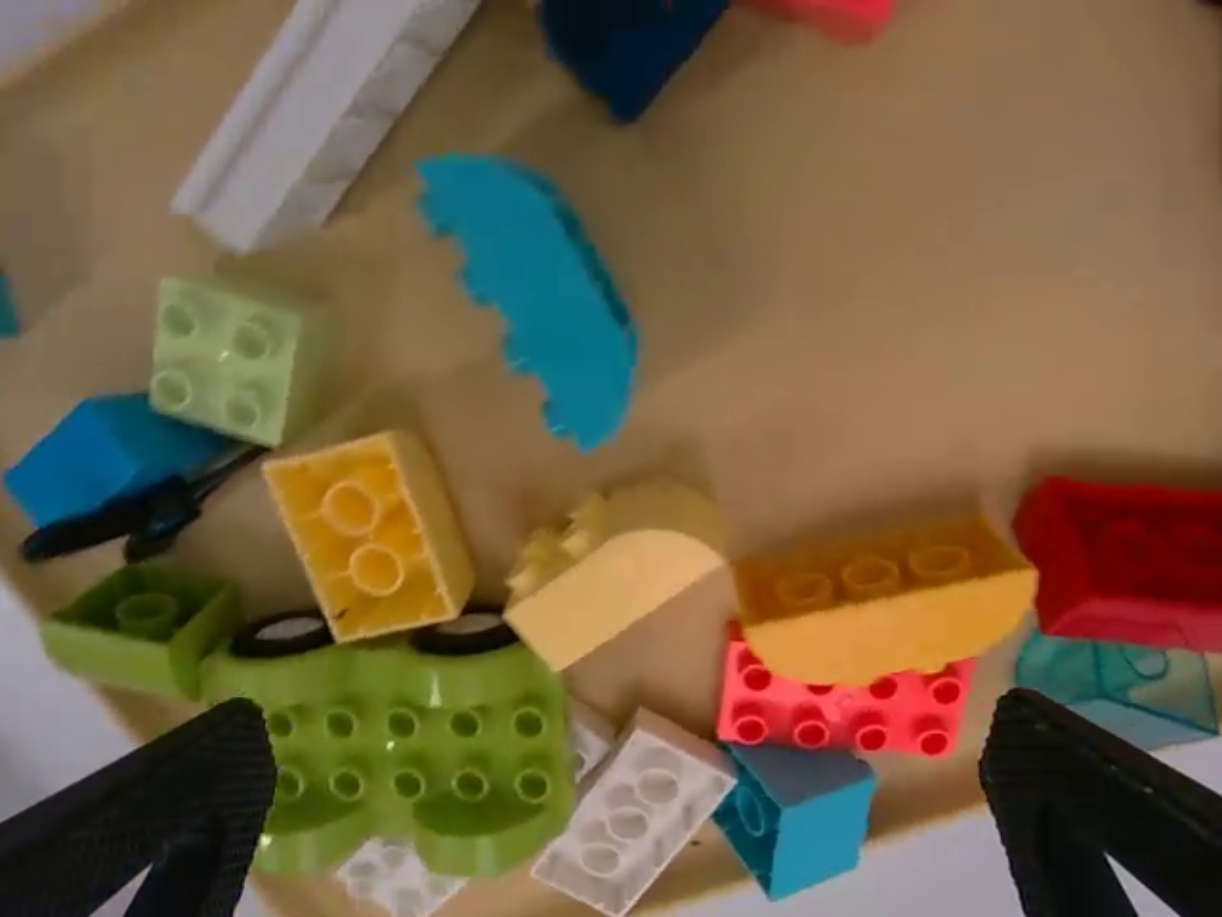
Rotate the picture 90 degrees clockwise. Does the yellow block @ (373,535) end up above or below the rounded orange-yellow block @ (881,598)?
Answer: above
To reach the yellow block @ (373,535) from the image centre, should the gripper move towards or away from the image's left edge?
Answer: towards
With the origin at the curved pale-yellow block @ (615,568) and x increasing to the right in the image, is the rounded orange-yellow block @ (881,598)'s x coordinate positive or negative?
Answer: positive
